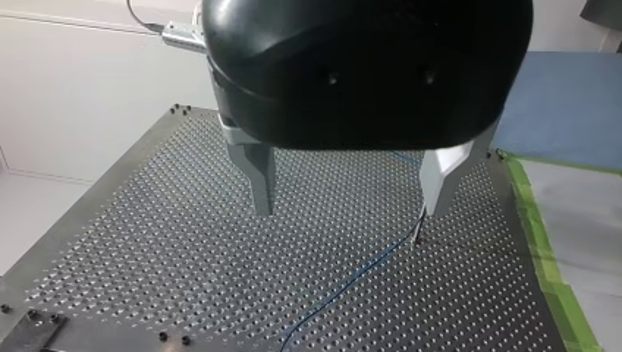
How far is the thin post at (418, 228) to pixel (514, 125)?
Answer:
0.638 metres
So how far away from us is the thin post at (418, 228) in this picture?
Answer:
0.772 metres
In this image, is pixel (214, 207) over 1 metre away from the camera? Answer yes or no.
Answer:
No
